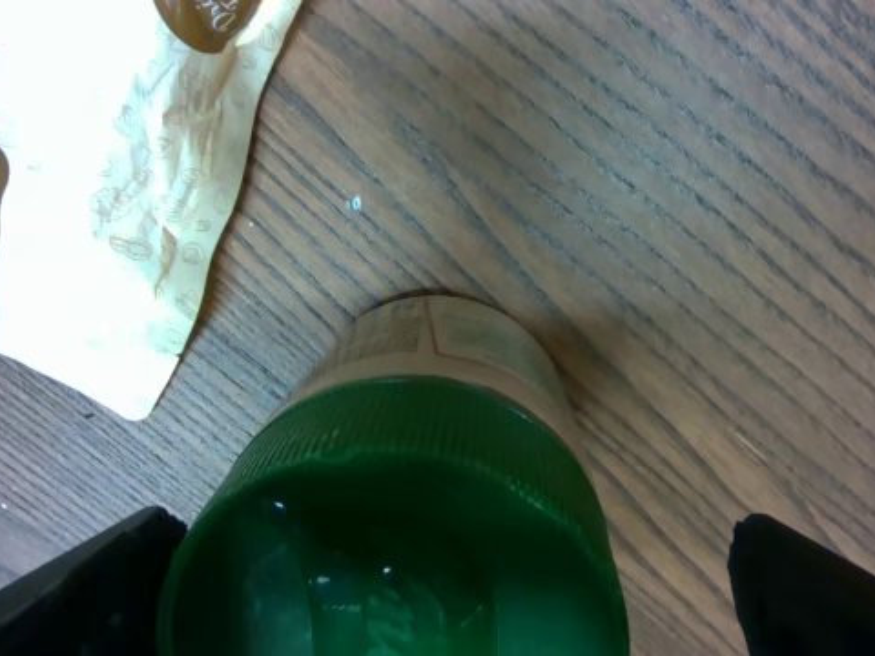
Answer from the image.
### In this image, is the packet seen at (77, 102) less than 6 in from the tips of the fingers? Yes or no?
Yes.

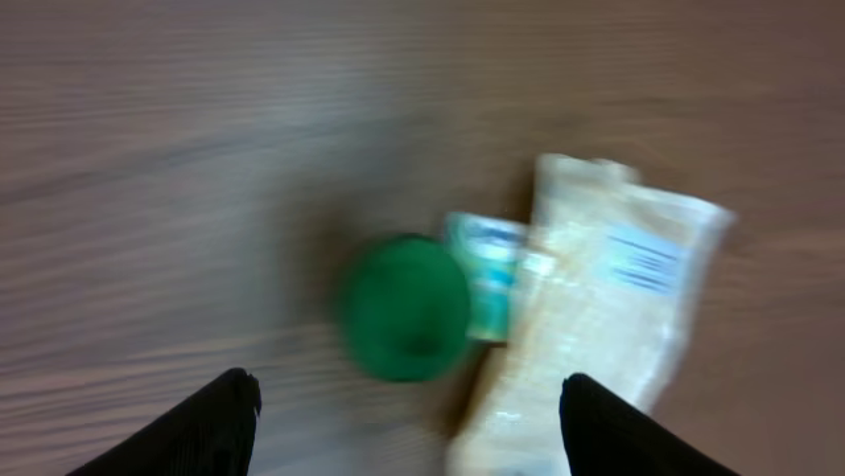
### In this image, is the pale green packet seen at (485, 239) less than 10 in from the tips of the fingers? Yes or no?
Yes.

